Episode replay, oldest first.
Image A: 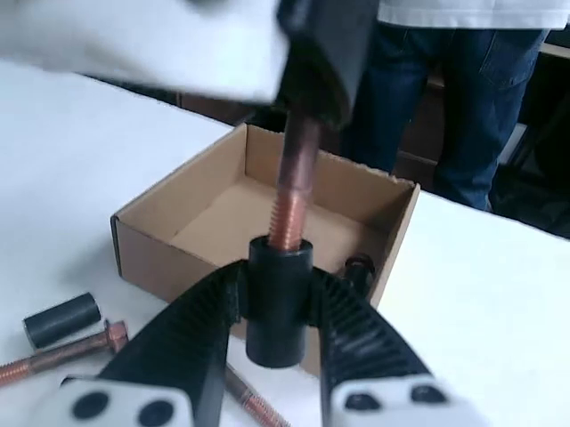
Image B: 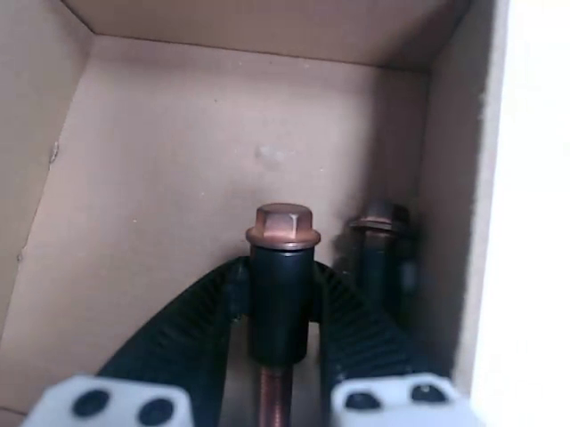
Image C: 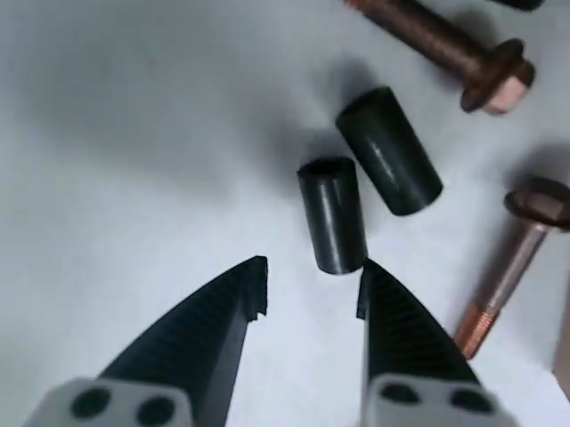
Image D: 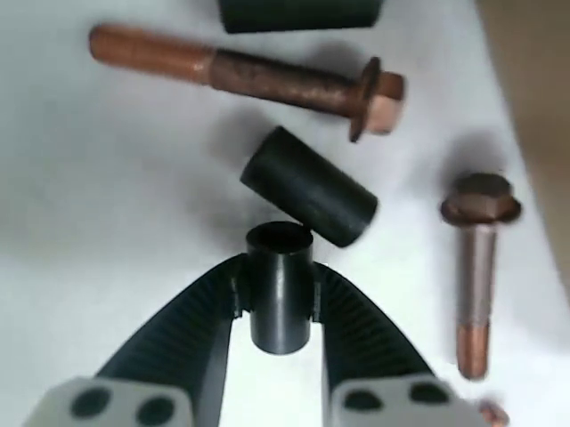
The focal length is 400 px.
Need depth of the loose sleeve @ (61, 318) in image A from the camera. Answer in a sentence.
The distance from the camera to the loose sleeve @ (61, 318) in image A comes out to 22.1 cm.
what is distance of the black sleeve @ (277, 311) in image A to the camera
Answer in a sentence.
The camera sees the black sleeve @ (277, 311) in image A at a depth of 12.4 cm.
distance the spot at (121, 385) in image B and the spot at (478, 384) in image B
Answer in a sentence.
A string stretched from the spot at (121, 385) in image B to the spot at (478, 384) in image B would measure 11.3 cm.
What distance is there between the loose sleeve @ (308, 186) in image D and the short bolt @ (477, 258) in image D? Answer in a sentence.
From the loose sleeve @ (308, 186) in image D to the short bolt @ (477, 258) in image D it is 5.4 cm.
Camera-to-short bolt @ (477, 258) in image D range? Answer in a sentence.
The short bolt @ (477, 258) in image D has a depth from the camera of 11.4 cm.
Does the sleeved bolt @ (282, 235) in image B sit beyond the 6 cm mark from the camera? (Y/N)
Y
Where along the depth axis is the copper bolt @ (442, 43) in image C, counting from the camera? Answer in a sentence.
The estimated depth of the copper bolt @ (442, 43) in image C from the camera is 10.4 cm.
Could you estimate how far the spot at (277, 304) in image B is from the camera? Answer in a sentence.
Along the camera's viewing axis, the spot at (277, 304) in image B is 12.2 cm out.
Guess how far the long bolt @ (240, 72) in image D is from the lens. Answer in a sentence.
The distance from the camera to the long bolt @ (240, 72) in image D is 9.8 cm.
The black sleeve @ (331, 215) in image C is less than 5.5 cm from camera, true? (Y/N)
N
